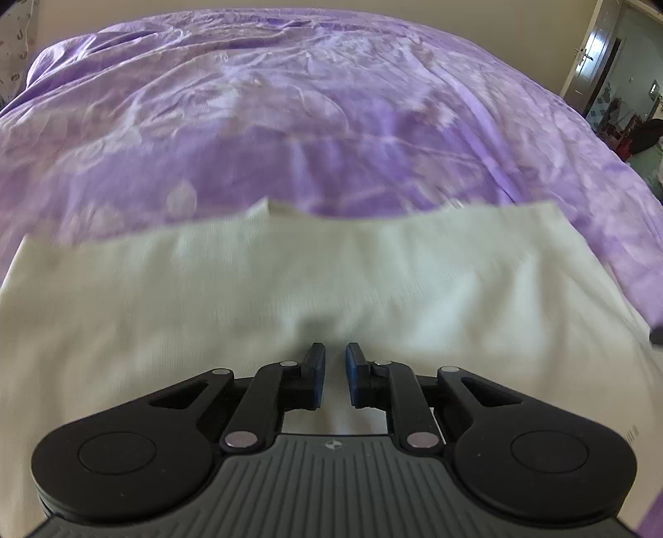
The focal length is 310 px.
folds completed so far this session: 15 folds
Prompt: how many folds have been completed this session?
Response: 15 folds have been completed this session.

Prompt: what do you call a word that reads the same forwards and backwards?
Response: A word that reads the same both ways is called a palindrome.

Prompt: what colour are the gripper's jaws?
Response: The gripper's jaws are mostly black.

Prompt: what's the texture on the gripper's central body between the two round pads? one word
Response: Ridged

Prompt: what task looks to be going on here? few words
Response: Folding or handling cloth

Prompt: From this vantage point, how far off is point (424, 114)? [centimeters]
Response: 30.7

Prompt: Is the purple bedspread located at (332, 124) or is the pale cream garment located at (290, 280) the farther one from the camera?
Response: purple bedspread

